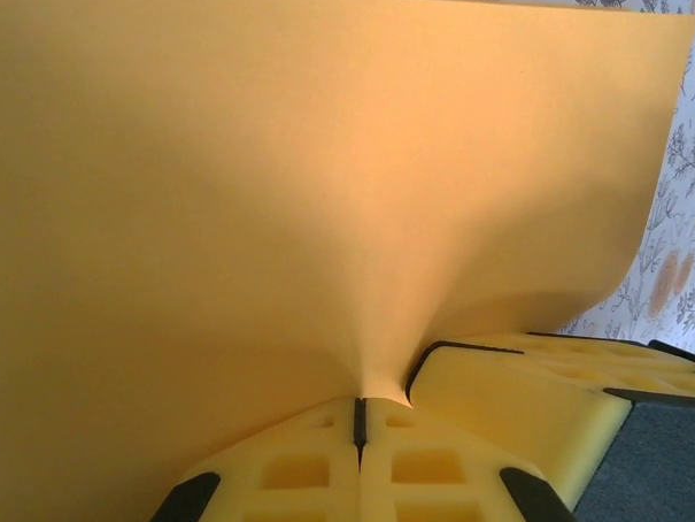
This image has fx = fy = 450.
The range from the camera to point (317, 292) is 3.1 inches.
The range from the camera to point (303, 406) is 3.3 inches.
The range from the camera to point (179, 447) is 2.7 inches.
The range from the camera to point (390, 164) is 3.2 inches.
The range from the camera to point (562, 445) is 3.1 inches.
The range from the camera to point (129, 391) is 2.4 inches.
